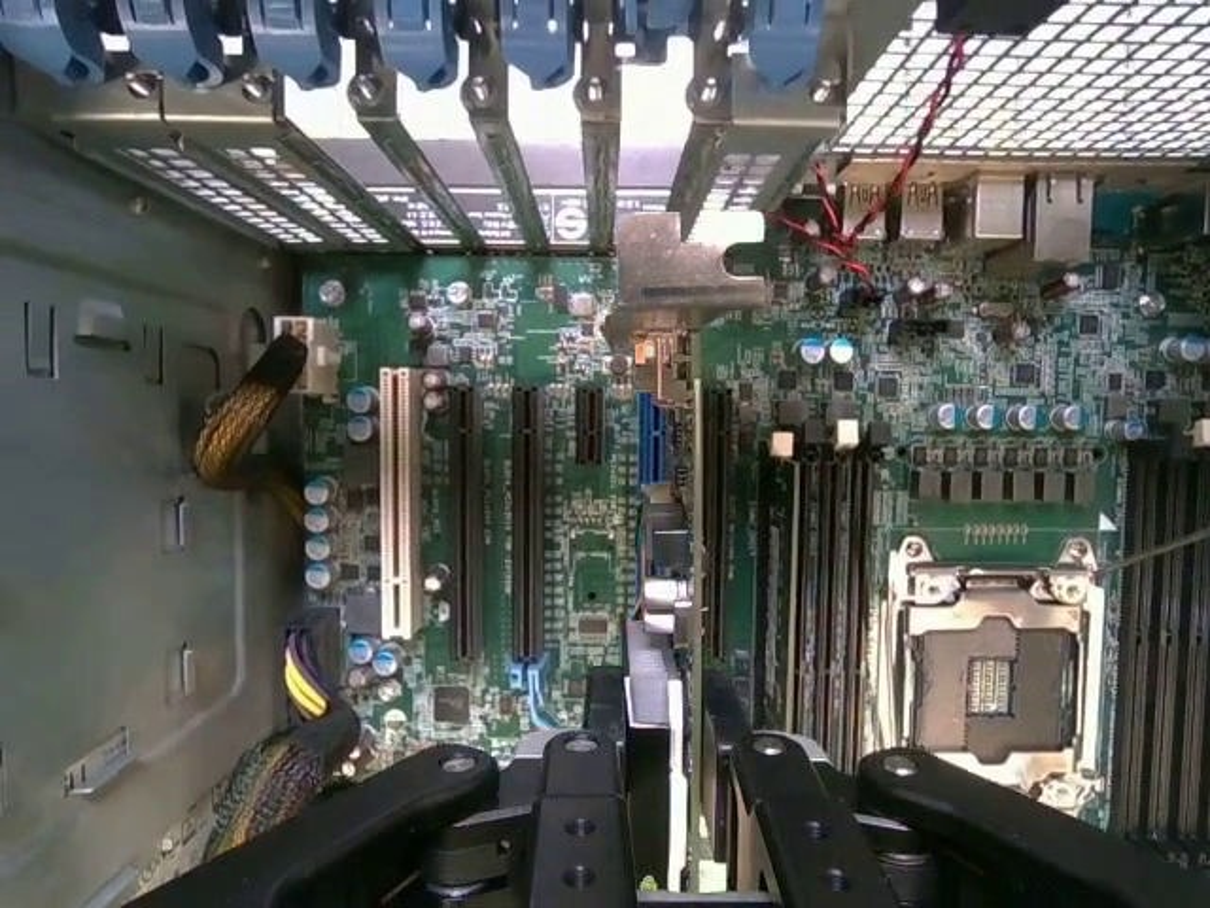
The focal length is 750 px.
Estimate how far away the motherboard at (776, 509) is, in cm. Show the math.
True size ≈ 27.2 cm
Opposite edges: (311, 509), (1137, 509)
Size in the image = 1137 - 311 = 826 px
Depth = focal length · true size / size in the image = 750 · 27.2 / 826 = 24.7 cm
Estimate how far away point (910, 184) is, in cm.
22.3
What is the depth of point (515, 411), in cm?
23.7
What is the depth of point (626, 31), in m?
0.129
